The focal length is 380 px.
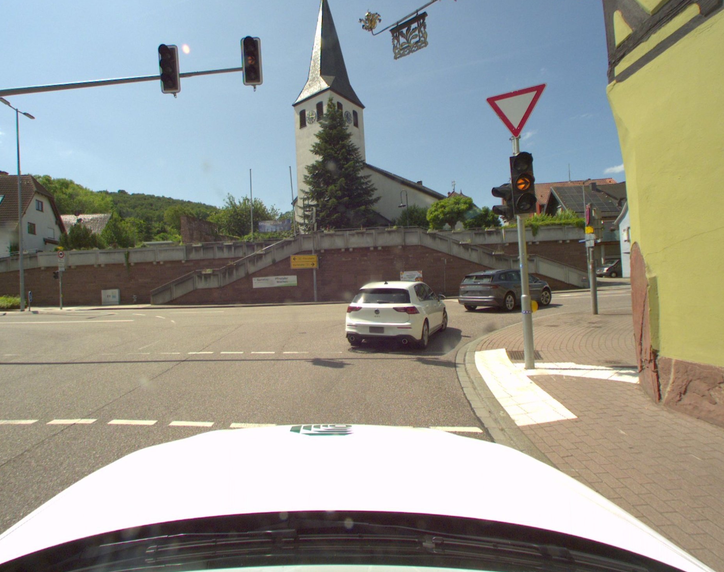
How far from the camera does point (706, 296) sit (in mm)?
3779

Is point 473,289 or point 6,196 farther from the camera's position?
point 6,196

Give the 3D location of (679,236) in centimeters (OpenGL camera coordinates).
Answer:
(297, 47, -400)

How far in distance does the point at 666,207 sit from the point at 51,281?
3900cm

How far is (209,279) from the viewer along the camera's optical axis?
28.5 metres

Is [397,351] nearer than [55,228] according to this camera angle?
Yes

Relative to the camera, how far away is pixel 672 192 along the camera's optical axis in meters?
4.02

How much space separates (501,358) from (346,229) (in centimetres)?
2804

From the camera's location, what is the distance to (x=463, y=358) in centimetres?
748

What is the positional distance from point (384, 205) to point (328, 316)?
32.6 metres

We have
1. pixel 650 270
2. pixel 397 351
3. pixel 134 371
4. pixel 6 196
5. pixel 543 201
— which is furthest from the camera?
pixel 543 201

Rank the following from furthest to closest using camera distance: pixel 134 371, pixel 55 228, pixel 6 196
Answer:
pixel 55 228 > pixel 6 196 > pixel 134 371

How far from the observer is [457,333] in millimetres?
10491

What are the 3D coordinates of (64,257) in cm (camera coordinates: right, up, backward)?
(-2535, 237, -2911)

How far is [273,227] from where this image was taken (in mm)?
35621

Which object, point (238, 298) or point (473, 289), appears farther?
point (238, 298)

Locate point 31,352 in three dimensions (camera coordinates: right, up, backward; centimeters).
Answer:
(-761, -152, -781)

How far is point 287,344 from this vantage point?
28.5 feet

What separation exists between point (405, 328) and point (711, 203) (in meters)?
4.91

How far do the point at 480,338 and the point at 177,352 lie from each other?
264 inches

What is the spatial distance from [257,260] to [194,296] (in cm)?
577

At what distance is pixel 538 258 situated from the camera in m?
31.0

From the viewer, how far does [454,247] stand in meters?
30.3
